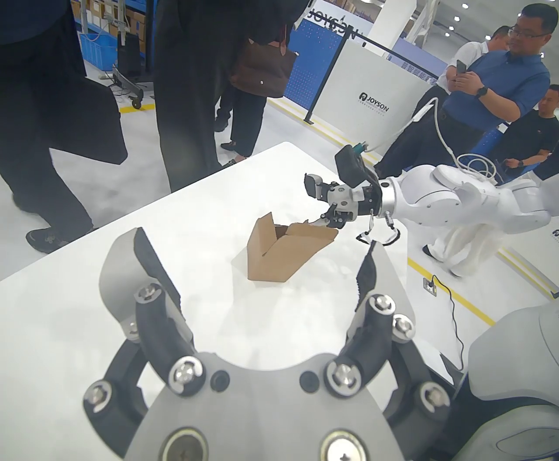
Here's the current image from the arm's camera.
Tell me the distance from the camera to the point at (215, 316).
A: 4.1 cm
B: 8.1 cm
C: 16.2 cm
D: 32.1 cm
D: 32.1 cm

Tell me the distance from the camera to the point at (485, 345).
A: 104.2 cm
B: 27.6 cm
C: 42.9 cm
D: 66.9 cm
C: 42.9 cm

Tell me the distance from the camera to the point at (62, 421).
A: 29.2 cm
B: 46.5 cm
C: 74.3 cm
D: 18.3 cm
D: 18.3 cm

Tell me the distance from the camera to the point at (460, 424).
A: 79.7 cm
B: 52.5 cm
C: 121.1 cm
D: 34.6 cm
B: 52.5 cm

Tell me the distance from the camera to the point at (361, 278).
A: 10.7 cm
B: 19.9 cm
A: 10.7 cm

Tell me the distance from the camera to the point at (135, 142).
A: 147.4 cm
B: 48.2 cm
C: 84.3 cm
A: 147.4 cm

